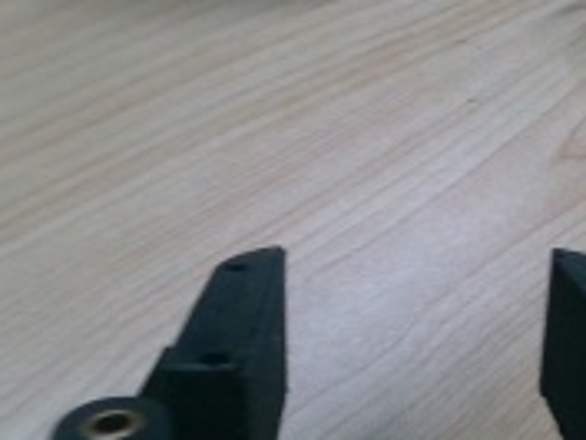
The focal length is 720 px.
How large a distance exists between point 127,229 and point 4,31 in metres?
0.076

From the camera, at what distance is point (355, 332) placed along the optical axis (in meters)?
0.136

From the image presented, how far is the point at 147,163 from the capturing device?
6.46 inches

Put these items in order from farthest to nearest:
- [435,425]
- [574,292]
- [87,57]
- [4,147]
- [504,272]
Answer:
1. [87,57]
2. [4,147]
3. [504,272]
4. [435,425]
5. [574,292]

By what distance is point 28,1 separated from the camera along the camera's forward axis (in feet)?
0.662

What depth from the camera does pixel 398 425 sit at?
12.4 cm

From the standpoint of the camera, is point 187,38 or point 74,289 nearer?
point 74,289

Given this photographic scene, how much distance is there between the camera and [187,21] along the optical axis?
19.8 centimetres

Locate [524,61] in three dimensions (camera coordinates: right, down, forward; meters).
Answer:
(0.062, -0.042, 0.191)

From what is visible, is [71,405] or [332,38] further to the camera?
[332,38]

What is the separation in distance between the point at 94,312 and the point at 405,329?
5.9 centimetres

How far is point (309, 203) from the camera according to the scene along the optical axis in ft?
0.515

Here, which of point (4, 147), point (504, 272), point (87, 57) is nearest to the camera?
point (504, 272)

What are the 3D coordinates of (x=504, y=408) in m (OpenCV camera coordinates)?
(0.039, 0.034, 0.126)

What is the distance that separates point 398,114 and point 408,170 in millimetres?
19

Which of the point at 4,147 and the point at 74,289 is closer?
the point at 74,289

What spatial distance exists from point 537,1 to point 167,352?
0.177 metres

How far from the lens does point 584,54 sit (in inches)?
7.61

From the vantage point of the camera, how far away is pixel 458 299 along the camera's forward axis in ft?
0.463

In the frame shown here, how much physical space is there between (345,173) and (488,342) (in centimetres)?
5.1

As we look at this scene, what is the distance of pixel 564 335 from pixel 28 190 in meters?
0.116

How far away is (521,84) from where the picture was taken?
185 mm

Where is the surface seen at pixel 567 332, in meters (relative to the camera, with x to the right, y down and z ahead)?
(0.035, 0.014, 0.088)
